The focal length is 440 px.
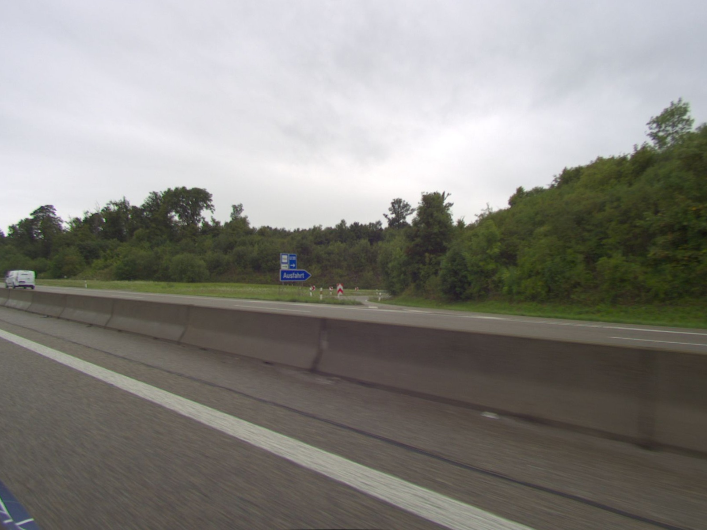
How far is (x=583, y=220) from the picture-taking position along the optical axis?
32.2 metres

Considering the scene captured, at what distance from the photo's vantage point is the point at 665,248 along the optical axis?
24.5 metres

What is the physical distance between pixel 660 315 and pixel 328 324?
18.6 m

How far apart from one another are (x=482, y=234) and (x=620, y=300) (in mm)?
15317

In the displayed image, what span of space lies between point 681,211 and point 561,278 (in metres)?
7.01

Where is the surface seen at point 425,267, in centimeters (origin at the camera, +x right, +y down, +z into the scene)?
(706, 22, 4361)

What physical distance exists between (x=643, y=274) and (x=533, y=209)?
1672cm

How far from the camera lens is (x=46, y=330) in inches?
444

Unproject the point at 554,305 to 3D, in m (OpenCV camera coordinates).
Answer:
(12.63, 2.49, 28.20)

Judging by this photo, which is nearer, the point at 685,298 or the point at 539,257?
the point at 685,298

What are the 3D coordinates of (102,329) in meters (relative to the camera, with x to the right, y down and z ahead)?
(-6.65, 1.67, 11.50)

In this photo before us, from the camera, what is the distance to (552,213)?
35.7 m

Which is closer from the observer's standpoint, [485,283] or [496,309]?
[496,309]

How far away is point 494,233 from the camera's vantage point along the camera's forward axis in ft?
112

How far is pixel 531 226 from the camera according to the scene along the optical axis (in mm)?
35579

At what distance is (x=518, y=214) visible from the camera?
40.7 m

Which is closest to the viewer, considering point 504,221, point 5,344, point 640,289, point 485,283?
point 5,344

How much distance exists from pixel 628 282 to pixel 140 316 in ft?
83.3

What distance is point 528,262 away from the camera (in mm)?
30872

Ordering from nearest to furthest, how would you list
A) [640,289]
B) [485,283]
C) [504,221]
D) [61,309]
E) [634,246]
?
1. [61,309]
2. [640,289]
3. [634,246]
4. [485,283]
5. [504,221]

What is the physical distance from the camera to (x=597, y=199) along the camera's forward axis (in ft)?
105

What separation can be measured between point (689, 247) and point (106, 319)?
1107 inches

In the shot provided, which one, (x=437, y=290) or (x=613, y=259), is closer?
(x=613, y=259)
